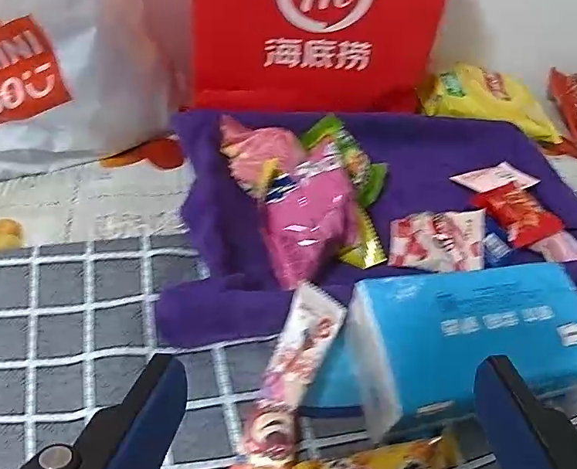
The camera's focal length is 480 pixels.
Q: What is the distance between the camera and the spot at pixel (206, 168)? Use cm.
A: 36.5 cm
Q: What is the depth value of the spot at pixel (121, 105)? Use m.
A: 0.386 m
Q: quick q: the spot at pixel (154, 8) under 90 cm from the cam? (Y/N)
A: Y
